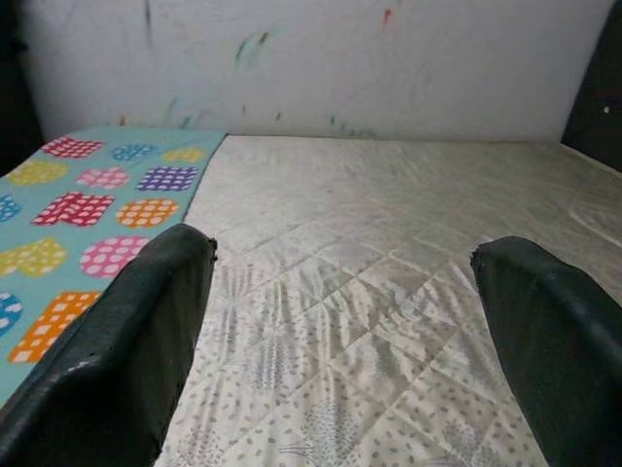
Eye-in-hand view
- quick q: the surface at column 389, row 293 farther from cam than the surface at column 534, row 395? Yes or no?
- Yes
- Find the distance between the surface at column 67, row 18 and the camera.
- Approx. 1164 mm
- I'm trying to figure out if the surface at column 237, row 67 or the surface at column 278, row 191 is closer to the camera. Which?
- The surface at column 278, row 191
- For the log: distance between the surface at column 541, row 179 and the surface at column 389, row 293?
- Approx. 757 mm
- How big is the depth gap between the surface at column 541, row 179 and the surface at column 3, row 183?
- Approx. 226 mm
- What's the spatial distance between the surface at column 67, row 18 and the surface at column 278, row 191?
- Approx. 844 mm
